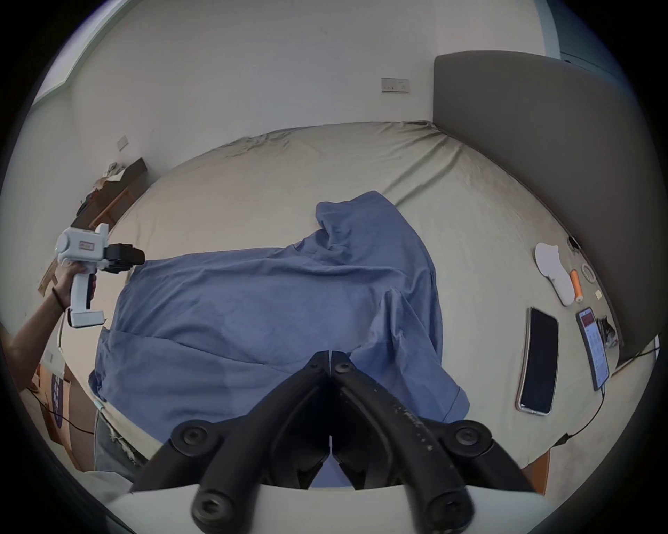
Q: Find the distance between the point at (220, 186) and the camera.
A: Approx. 56.7 cm
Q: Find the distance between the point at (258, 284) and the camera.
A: Approx. 28.1 cm
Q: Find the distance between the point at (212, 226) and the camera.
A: Approx. 40.9 cm
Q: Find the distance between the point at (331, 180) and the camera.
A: Approx. 47.5 cm
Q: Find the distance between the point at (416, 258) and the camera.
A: Approx. 28.0 cm
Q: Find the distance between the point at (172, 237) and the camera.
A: Approx. 41.2 cm
